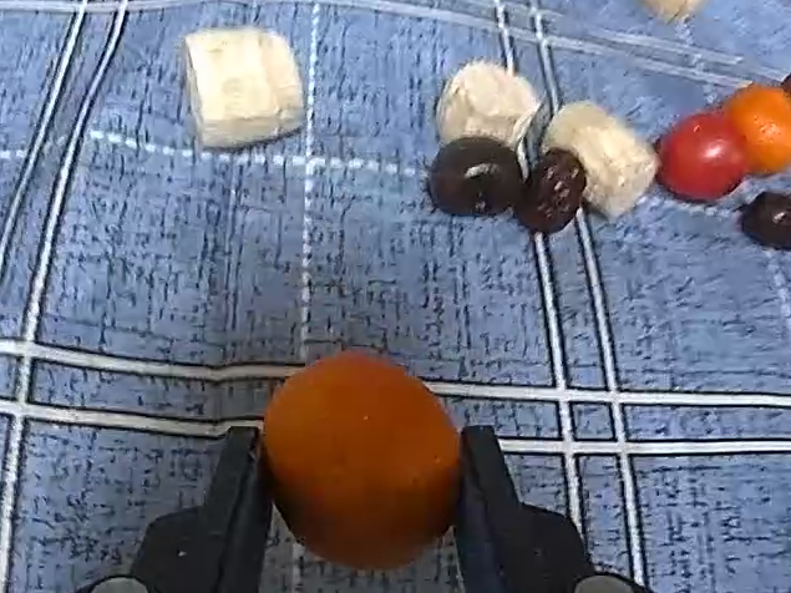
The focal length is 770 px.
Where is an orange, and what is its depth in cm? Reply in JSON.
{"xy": [361, 446], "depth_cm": 10.5}
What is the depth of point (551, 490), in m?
0.181
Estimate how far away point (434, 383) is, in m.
0.193
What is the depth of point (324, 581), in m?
0.161
